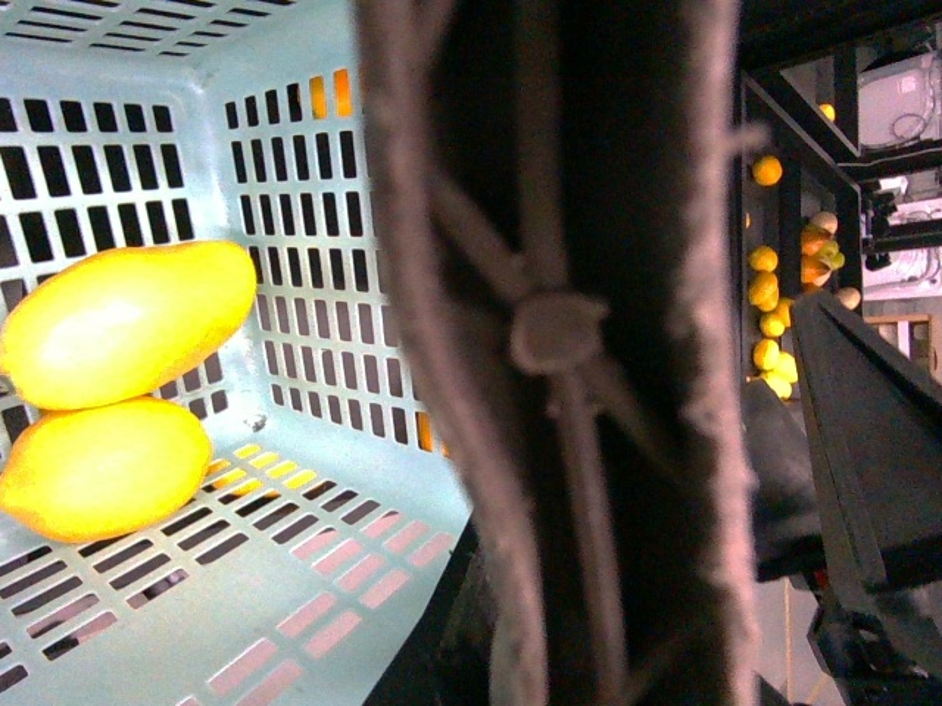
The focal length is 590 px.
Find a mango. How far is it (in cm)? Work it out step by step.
Position in the image: (125, 321)
Opposite edges: (101, 251), (153, 389)
Apparent span = √((153 - 101)² + (389 - 251)²) = 147 px
Physical span ≈ 6.1 cm
Distance = focal length × physical span / apparent span = 590 × 6.1 / 147 = 24.5 cm
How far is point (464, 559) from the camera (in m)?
0.083
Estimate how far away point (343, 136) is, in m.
0.262
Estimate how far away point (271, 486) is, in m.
0.306
